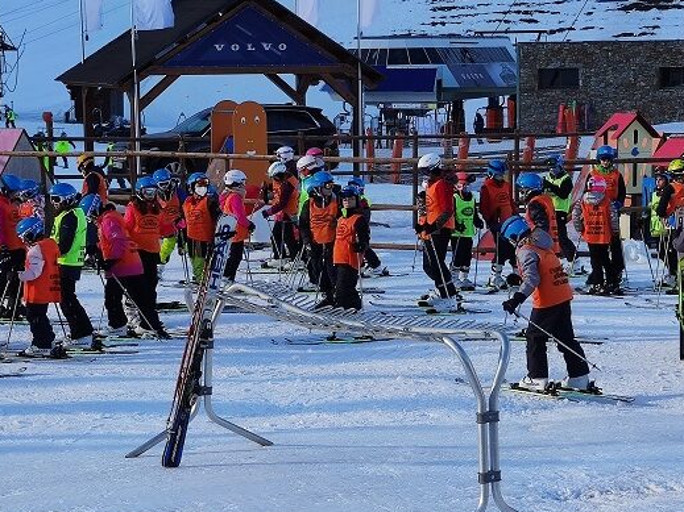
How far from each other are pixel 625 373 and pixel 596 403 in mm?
1348

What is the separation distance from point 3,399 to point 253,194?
11.7 meters

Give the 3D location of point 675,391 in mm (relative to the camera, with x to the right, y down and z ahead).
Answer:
(2450, 997, 11136)

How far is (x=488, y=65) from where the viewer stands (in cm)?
4615

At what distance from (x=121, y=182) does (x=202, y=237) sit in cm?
1230

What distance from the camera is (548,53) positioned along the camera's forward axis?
45364 millimetres

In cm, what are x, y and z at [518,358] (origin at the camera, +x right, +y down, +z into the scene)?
(144, 84, 1240)

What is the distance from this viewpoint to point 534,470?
8649mm

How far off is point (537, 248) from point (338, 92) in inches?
807

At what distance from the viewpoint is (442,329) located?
713 centimetres

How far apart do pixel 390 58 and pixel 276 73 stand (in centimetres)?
1557

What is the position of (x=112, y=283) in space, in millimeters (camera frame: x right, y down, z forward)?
(-2130, 259, 14322)

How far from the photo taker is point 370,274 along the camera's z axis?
1914cm

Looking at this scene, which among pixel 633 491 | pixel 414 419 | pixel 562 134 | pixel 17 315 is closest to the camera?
pixel 633 491

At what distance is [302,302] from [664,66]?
38.8 metres

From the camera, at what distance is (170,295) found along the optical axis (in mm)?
17603

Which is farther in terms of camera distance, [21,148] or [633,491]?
[21,148]

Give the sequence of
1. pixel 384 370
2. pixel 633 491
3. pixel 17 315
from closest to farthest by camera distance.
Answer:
pixel 633 491, pixel 384 370, pixel 17 315

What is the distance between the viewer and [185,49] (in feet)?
94.6

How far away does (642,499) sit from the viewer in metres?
8.02

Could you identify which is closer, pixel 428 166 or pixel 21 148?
pixel 428 166

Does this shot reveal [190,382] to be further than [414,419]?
No

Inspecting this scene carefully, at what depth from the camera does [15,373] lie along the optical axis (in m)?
12.3
